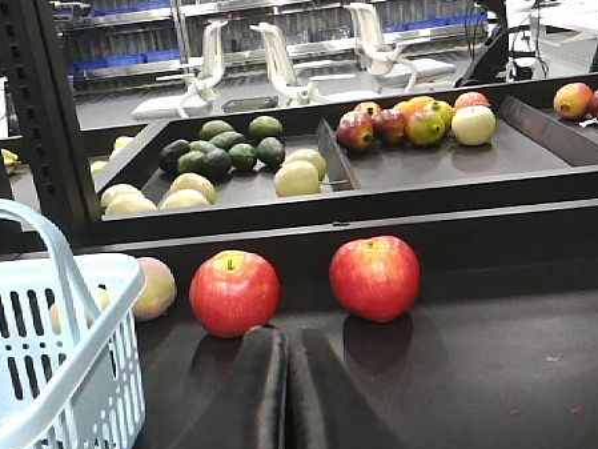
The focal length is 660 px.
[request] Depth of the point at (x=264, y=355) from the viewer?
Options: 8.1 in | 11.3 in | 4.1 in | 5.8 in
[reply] 4.1 in
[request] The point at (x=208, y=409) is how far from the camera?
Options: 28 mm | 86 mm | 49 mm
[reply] 86 mm
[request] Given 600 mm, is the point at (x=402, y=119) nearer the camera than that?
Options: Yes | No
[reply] No
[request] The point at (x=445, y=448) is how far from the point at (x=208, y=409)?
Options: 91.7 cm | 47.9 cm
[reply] 47.9 cm
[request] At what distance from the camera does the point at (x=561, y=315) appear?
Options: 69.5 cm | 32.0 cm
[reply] 69.5 cm
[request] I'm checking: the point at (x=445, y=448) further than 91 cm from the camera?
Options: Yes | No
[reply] No
